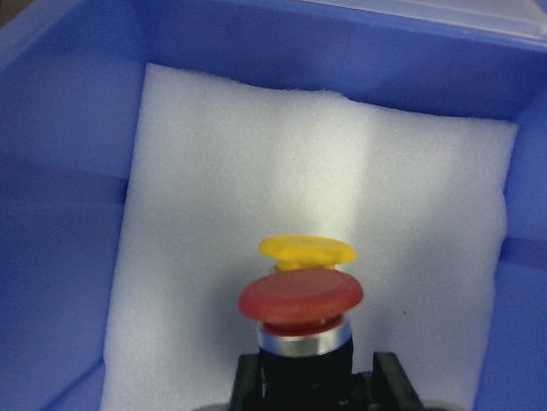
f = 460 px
Is point (431, 37) or is point (423, 97) the farther one from the camera?
=> It's point (423, 97).
Estimate depth: point (318, 207).
=> It's 21.0 cm away.
What depth would a depth sensor at the camera report for point (443, 96)?
=> Around 20.4 cm.
point (37, 63) further than 5 cm from cam
Write 1 for yes and 0 for no.
=> 1
Taking 10 cm as the threshold, is point (178, 161) beyond it from the camera? Write 1 for yes and 0 for no.
=> 1
